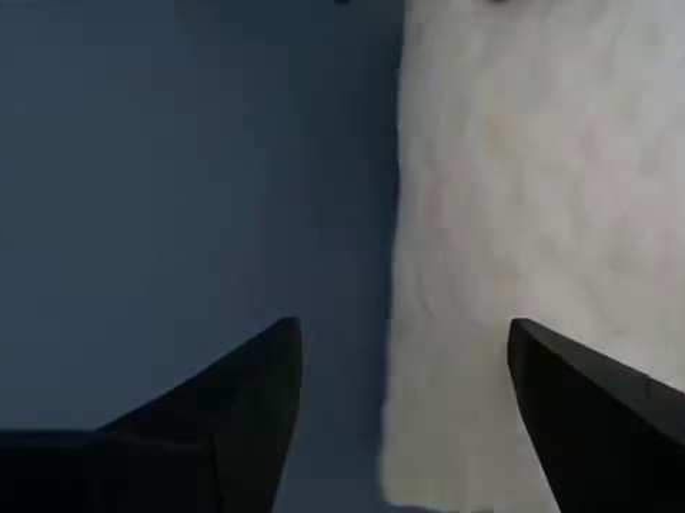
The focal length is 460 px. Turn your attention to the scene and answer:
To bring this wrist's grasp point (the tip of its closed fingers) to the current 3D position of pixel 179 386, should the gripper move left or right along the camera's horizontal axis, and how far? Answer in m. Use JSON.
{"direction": "left", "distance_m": 0.040}

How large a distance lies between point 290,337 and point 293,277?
9.3 cm

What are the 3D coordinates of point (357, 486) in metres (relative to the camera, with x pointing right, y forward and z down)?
(0.005, 0.161, 0.081)

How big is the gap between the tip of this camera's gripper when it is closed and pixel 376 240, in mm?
90

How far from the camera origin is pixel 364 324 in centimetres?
18.2

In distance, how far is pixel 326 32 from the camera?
0.755 feet

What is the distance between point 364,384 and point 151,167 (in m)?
0.127

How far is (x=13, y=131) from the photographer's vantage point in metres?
0.202

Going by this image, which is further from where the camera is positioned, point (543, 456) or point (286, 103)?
point (286, 103)

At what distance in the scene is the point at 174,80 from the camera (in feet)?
0.705

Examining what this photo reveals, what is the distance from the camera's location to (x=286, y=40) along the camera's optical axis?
0.226m

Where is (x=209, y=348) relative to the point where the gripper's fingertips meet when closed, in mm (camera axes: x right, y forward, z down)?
(-65, 69, 16)

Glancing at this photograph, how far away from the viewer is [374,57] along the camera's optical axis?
22.6cm

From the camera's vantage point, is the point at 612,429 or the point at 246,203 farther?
the point at 246,203

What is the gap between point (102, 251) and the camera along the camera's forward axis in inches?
7.41

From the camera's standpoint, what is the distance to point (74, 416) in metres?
0.168

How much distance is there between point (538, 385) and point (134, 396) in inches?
5.64

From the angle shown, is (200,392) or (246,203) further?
(246,203)

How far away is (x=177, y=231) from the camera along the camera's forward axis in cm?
19.1

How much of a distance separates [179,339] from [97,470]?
14.7 cm

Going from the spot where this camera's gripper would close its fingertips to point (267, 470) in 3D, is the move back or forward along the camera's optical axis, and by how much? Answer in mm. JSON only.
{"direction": "back", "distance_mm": 27}

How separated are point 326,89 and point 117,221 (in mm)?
109

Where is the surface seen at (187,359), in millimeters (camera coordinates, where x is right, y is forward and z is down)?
(-58, 176, 39)

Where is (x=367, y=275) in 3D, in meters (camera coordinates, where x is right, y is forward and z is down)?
(0.010, 0.189, 0.008)

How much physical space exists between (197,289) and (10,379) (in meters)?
0.072
